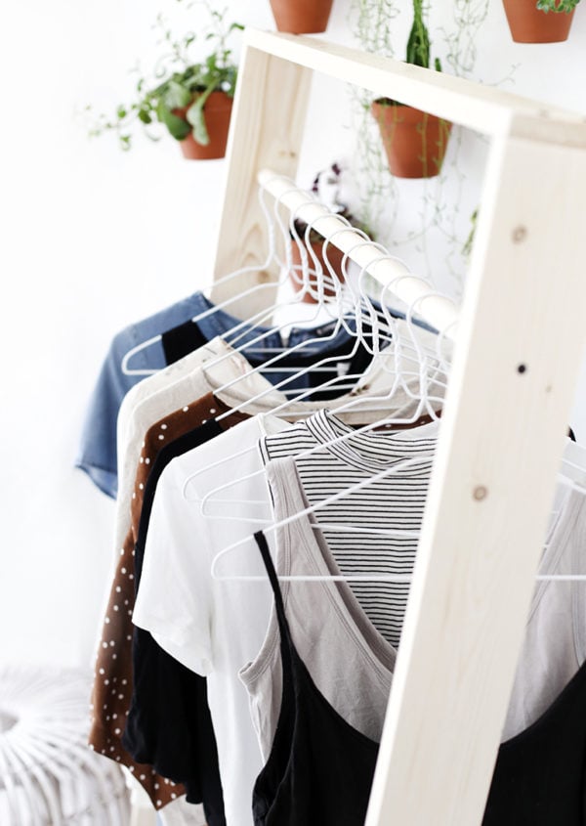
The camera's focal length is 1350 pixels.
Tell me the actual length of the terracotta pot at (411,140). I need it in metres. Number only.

0.12

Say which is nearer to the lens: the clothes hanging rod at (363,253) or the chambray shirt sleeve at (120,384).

clothes hanging rod

